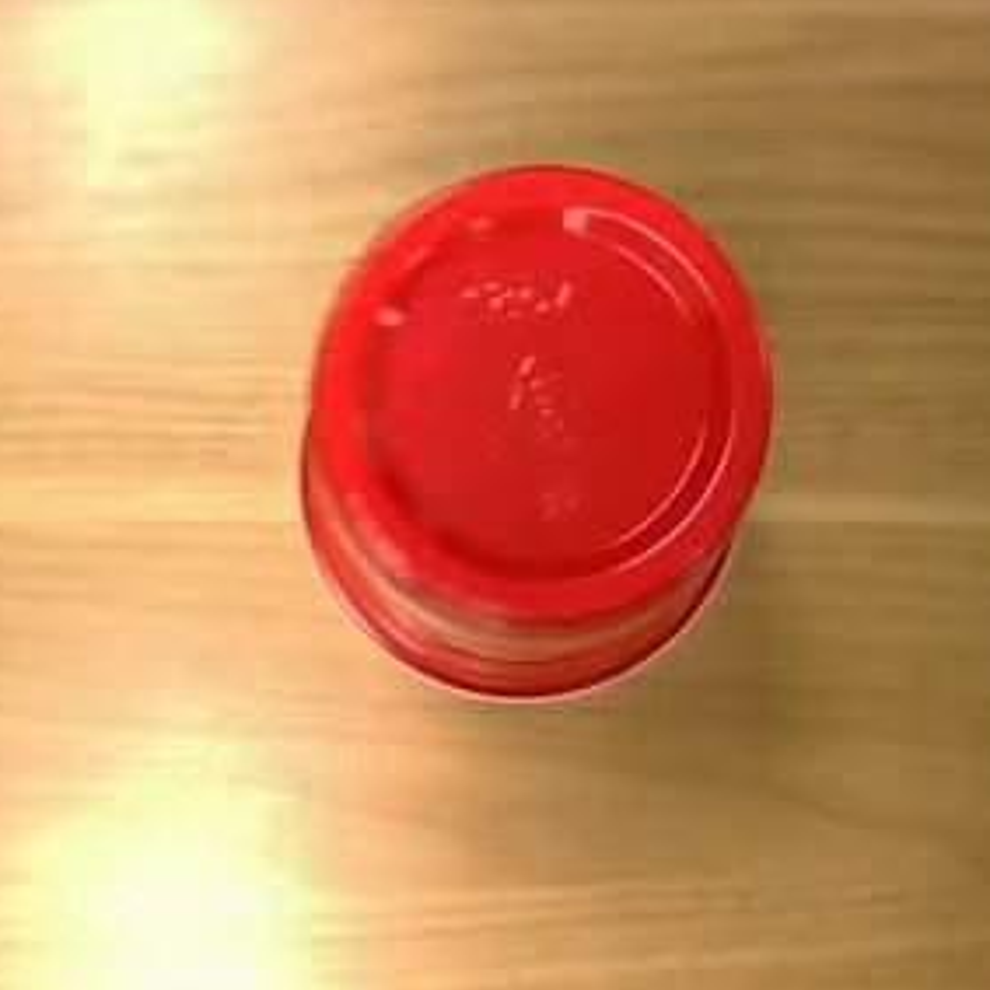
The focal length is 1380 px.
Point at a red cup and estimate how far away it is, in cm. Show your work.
Location: (543, 372)
Edges: (317, 359), (745, 502)
Apparent span = sqrt((745 - 317)^2 + (502 - 359)^2) = 451 px
Actual span: about 6.0 cm
Distance from the camera = focal length * actual span / apparent span = 1380 * 6.0 / 451 = 18.4 cm
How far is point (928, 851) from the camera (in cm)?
29.6
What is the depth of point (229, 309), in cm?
29.2
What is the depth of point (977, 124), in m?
0.285
